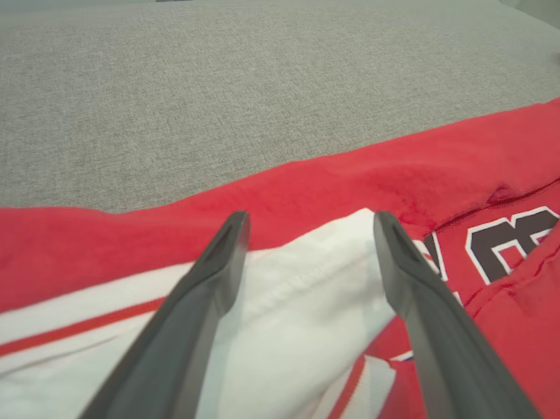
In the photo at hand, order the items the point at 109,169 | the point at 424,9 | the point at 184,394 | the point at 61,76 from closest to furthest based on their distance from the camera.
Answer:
1. the point at 184,394
2. the point at 109,169
3. the point at 61,76
4. the point at 424,9

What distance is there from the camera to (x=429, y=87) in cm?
23.1

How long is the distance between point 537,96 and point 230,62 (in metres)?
0.261

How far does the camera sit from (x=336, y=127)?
19.0cm

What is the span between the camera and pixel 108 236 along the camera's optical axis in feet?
0.368

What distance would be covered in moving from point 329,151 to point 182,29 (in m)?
0.174

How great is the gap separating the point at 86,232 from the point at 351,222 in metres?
0.095

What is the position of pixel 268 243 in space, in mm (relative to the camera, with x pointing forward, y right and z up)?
(125, -4, -13)

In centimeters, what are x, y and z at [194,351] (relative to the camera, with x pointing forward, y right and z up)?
(6.8, -1.8, -3.0)

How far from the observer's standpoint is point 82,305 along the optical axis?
0.333 feet

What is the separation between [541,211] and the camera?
0.168 meters

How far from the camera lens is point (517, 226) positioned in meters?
0.159

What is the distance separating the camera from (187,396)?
6.4 centimetres

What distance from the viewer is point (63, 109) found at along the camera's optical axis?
0.590ft

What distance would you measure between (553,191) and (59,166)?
27.9 centimetres

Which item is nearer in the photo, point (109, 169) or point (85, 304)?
point (85, 304)

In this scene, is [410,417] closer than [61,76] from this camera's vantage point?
Yes

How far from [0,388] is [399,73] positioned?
11.03 inches

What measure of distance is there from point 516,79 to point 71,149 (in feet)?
1.147

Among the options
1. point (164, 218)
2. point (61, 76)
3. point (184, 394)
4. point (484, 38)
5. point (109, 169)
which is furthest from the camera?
point (484, 38)

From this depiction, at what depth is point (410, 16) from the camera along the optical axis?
0.332m

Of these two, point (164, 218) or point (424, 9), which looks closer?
point (164, 218)

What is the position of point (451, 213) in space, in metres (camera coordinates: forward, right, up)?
(0.147, 0.085, -0.002)
